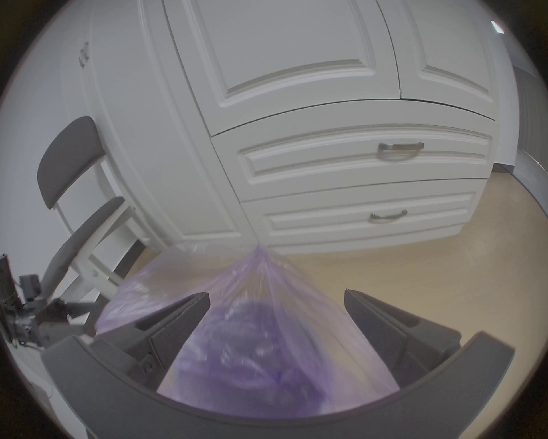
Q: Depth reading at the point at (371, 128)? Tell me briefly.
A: Somewhere near 22.4 centimetres.
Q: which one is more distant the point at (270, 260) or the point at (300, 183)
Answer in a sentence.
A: The point at (270, 260) is the farther one.
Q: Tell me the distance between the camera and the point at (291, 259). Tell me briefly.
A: 53.1 centimetres.
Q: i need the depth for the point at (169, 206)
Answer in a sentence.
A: It's roughly 46.6 centimetres from the lens.
